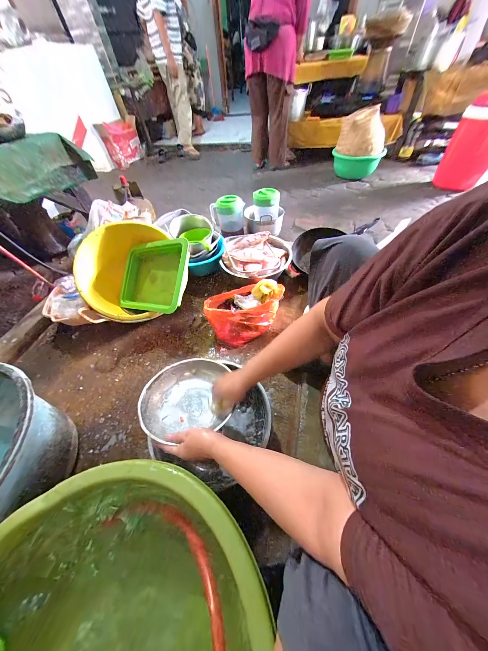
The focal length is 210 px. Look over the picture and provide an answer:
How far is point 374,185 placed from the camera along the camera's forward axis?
1.679 metres

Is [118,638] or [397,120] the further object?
[397,120]

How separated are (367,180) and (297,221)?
0.909 m

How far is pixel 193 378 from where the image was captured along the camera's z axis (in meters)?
0.623

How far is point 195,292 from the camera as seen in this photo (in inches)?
42.76

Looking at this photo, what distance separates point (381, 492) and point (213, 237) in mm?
1161

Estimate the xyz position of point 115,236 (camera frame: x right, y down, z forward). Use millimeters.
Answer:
(-548, -379, 893)

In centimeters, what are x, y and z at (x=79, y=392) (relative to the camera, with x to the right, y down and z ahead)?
(-61.9, 25.2, 78.8)

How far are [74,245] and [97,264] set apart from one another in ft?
1.352

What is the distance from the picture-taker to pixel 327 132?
1.874m

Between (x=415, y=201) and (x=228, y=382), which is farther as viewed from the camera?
(x=415, y=201)

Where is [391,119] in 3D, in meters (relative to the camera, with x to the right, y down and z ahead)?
(1.272, -1.778, 1.802)

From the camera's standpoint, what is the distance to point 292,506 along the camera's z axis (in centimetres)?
26.5

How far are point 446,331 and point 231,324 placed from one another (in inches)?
27.53

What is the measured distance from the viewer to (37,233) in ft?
4.001

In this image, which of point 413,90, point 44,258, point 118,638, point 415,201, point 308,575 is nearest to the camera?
point 308,575

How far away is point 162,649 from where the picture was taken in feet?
1.314

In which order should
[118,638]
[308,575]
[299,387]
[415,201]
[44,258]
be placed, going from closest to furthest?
[308,575] < [118,638] < [299,387] < [44,258] < [415,201]

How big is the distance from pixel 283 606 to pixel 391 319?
12.56 inches

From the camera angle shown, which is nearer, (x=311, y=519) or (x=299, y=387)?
(x=311, y=519)

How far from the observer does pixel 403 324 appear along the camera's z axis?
0.206 m

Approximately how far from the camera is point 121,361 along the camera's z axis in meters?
0.858

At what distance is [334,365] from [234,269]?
31.07 inches
